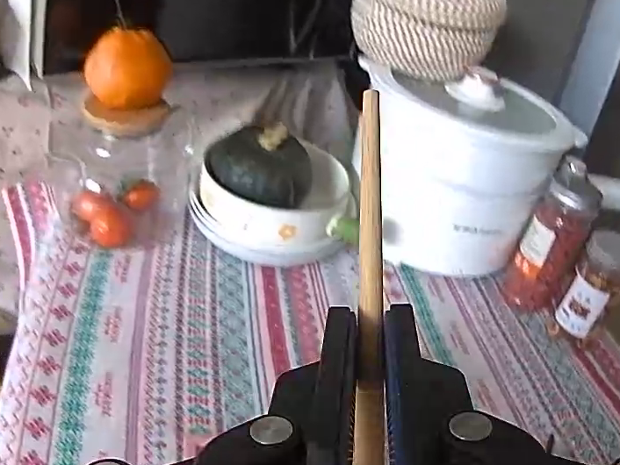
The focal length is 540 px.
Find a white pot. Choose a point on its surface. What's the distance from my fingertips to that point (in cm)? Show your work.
Where the fingertips would meet: pixel (370, 325), depth ≈ 13.1 cm
White pot: pixel (472, 149), depth ≈ 50.1 cm
Ahead = object depth − fingertip depth = 50.1 − 13.1 = 37.0 cm
Right of the fingertips ≈ 9.6 cm
Down from the fingertips ≈ -6.8 cm
Distance = √(ahead² + right² + down²) = √(37.0² + 9.6² + (-6.8)²) = 38.8 cm
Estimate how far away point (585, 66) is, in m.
0.74
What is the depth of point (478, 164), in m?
0.51
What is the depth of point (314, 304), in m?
0.50
